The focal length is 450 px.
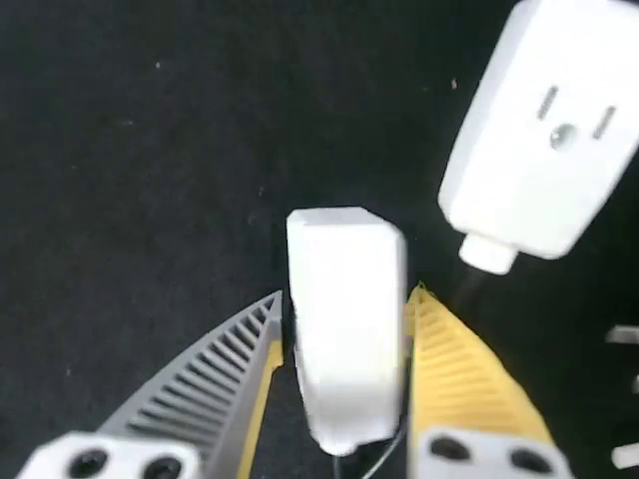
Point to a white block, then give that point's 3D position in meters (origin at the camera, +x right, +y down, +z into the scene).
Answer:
(344, 319), at (0.007, 0.018, 0.095)

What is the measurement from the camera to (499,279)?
0.118 meters

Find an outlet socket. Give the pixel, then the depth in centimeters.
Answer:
[539,131], 8.8 centimeters

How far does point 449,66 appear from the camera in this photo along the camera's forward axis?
10.6cm

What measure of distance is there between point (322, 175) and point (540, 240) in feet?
0.169

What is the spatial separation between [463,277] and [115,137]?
96 millimetres

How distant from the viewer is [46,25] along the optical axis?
110 millimetres

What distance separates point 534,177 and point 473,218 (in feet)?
0.046

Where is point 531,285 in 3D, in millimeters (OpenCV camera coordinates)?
(57, 13, 118)

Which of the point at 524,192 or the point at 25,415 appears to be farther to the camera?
the point at 25,415

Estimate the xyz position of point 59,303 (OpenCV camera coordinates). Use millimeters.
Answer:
(-70, 19, 128)

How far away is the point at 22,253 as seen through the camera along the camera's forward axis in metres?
0.125

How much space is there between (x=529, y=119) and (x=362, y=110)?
38 millimetres

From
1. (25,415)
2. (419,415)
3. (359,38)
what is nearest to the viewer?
(419,415)

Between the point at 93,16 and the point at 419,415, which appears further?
the point at 93,16

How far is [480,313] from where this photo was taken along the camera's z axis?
0.120m

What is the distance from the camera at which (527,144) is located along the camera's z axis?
0.293ft

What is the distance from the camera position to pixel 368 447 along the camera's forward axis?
132mm

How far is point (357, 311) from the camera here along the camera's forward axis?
0.309 ft
